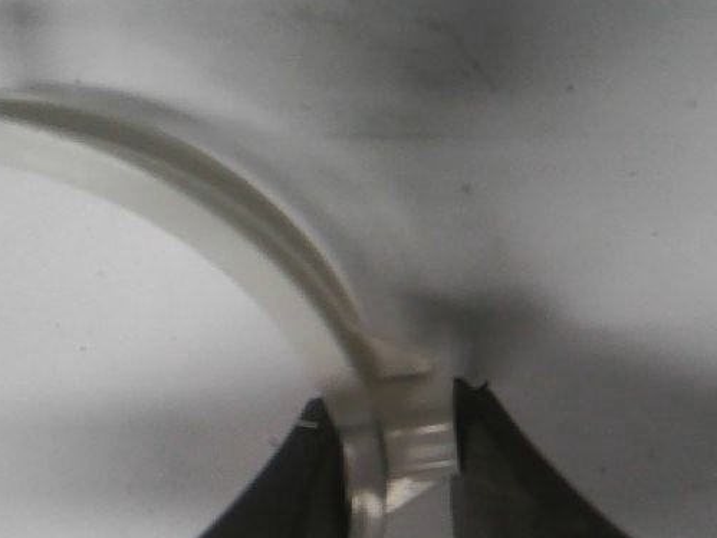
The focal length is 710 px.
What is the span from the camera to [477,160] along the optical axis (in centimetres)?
12.7

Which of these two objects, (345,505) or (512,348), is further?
(512,348)

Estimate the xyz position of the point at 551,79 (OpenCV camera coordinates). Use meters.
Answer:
(0.034, -0.033, 0.123)

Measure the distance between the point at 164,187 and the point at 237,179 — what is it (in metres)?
0.028

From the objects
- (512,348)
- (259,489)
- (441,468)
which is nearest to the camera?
(259,489)

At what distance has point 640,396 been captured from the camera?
136mm

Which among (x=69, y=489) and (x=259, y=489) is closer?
(x=259, y=489)

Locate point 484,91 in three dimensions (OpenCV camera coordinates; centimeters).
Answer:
(2.2, -3.1, 12.4)

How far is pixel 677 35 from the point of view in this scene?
12.1cm

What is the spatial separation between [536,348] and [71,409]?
0.090 meters

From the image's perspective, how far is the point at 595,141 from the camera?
12.5 centimetres

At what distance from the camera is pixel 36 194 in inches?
5.11

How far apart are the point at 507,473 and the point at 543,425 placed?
2.14 inches

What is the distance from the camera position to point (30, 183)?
0.425 ft

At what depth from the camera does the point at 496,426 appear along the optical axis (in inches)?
3.90

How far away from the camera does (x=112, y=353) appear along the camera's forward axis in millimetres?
136

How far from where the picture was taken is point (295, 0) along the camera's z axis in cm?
12.1

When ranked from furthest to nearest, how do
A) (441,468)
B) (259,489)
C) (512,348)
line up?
(512,348)
(441,468)
(259,489)

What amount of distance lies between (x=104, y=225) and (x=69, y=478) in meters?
0.051

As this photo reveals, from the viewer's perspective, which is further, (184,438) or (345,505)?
(184,438)

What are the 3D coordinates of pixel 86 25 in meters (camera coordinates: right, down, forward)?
(-0.046, -0.041, 0.123)

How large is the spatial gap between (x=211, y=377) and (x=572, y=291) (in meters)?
0.070

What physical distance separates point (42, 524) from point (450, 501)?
0.265 ft
